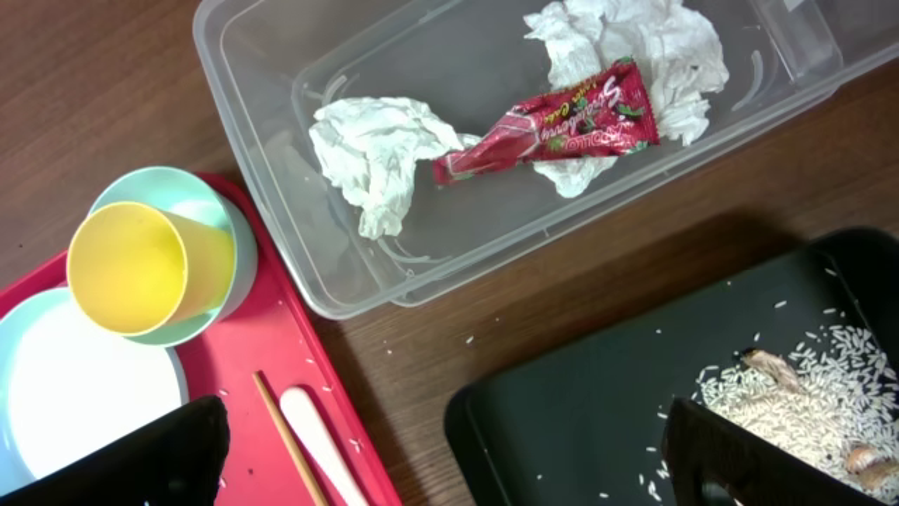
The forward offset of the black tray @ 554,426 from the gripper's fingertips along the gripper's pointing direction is 153 millimeters.
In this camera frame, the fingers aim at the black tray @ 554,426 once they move down.
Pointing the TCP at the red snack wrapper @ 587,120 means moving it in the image up.
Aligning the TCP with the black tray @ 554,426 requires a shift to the right.
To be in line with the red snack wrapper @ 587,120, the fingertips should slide 84 millimeters right.
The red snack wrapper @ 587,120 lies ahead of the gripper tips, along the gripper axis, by 209 millimeters.
